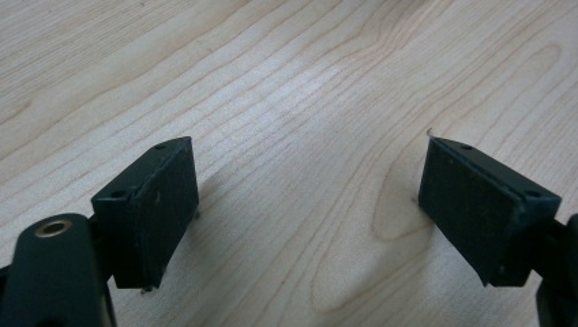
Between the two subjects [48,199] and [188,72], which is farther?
[188,72]

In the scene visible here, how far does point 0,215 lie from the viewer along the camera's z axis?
9.9cm

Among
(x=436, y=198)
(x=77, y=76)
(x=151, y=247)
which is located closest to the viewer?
(x=151, y=247)

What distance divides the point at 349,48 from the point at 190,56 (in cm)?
7.0

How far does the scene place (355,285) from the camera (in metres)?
0.092

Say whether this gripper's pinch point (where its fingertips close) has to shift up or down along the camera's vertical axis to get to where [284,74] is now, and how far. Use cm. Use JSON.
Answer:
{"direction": "up", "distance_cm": 3.3}

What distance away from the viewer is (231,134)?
4.44 inches

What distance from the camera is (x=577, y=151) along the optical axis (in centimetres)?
11.2

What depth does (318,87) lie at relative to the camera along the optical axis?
122 mm

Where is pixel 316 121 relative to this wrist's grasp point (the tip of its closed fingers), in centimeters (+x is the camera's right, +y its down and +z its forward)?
(0.6, -1.2, 0.8)

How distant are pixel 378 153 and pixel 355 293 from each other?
0.050 m

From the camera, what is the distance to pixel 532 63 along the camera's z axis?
129mm

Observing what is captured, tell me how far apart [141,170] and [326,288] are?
0.207 feet

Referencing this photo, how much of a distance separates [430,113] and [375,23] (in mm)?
52

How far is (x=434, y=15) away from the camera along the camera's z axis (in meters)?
0.141

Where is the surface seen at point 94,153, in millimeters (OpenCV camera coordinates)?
(-72, -4, 109)

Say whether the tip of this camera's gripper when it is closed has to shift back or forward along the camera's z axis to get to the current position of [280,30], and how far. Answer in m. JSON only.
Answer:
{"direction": "forward", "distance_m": 0.027}

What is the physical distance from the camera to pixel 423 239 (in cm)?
9.8

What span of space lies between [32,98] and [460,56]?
0.181m

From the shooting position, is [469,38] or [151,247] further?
[469,38]

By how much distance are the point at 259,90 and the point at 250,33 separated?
1.29 inches

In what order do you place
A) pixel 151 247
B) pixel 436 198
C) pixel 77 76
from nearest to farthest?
pixel 151 247 → pixel 436 198 → pixel 77 76

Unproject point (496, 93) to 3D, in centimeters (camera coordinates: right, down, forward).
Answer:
(8.7, -2.9, 12.3)

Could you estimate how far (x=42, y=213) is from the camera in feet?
0.327

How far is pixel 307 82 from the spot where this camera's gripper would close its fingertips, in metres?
0.033

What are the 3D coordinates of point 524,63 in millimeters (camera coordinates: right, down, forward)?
(104, -44, 129)
